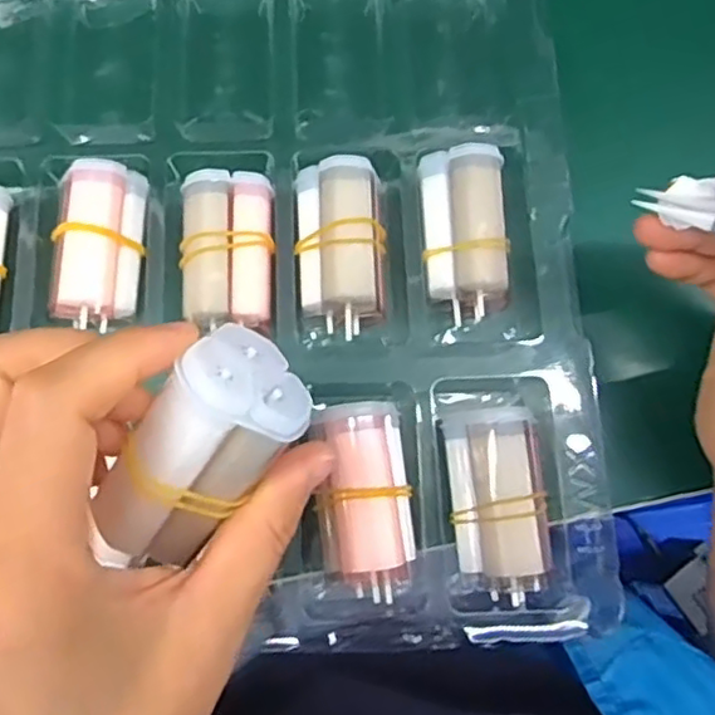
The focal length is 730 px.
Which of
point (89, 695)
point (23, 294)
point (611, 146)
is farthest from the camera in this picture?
point (611, 146)

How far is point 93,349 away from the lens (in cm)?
16.1

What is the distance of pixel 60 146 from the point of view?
1.033ft

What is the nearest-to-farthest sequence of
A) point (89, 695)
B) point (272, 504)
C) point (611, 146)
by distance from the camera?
point (89, 695)
point (272, 504)
point (611, 146)

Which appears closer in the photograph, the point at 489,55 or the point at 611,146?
the point at 489,55

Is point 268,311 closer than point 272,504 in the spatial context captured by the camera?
No

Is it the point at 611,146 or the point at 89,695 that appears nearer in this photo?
the point at 89,695

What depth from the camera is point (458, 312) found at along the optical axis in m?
0.297

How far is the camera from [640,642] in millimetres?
288

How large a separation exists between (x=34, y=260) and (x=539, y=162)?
8.44 inches

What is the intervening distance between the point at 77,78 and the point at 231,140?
80 mm

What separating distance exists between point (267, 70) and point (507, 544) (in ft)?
0.749

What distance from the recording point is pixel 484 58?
1.084 ft

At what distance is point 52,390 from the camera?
0.155 metres

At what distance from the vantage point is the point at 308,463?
20.4 centimetres

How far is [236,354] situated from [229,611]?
0.064 meters

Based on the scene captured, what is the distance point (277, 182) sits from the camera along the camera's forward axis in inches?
11.74

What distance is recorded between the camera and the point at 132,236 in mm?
295

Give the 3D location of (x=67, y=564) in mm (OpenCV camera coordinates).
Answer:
(-61, 42, 155)

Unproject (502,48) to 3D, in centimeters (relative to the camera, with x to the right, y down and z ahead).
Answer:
(6.6, -14.6, 32.9)

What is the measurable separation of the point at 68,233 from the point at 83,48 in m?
0.108

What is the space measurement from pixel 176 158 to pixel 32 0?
0.396 feet

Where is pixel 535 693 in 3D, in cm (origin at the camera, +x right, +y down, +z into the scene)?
(6.5, 12.3, 29.4)
